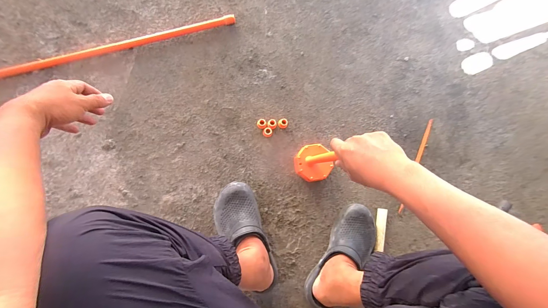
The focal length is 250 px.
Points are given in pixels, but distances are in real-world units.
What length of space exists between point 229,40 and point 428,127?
65.7 centimetres

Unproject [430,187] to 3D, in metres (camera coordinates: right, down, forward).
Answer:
(0.195, 0.042, 0.313)

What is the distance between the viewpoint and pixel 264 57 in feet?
2.510

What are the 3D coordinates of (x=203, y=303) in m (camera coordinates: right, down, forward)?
(-0.083, 0.174, 0.293)

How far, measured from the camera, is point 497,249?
0.798ft

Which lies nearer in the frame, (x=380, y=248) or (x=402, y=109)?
(x=380, y=248)

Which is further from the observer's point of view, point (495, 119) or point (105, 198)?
point (495, 119)

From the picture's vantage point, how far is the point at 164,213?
0.686 meters

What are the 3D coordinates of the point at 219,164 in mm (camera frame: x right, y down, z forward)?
(-156, 29, 715)

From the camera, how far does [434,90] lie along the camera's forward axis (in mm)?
786

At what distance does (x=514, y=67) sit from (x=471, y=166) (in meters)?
0.364

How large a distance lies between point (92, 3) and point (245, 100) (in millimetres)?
541

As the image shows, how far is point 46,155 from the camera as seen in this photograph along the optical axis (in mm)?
678

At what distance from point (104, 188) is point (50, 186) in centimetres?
13.4

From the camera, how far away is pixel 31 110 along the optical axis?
1.037ft

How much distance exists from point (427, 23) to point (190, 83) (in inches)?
30.64

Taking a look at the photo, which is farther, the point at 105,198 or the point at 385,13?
the point at 385,13

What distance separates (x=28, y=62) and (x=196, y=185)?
58.1cm

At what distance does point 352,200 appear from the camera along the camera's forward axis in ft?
2.381

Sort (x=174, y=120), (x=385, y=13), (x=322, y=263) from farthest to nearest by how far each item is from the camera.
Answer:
(x=385, y=13) → (x=174, y=120) → (x=322, y=263)

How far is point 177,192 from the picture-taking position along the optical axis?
2.292 ft

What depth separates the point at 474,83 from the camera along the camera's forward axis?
2.614 feet

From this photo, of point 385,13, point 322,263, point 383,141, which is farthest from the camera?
point 385,13
